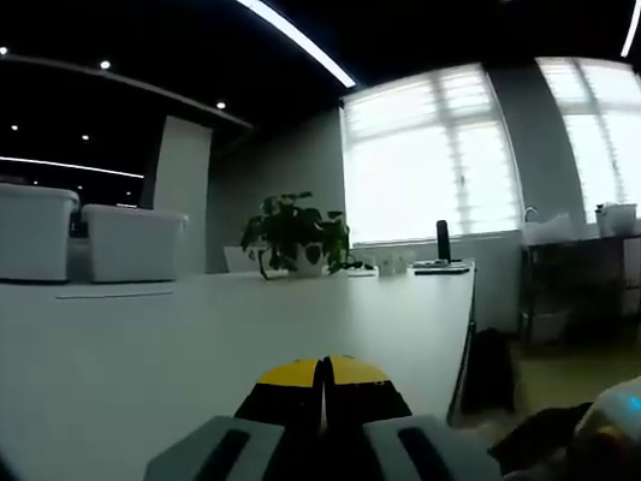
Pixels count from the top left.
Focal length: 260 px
please estimate depth for the surface at (364, 131)
about 101.8 in

How far from the camera would you say the surface at (396, 384) is?
about 5.0 in

Quick one: depth of the surface at (423, 179)?
about 87.7 in

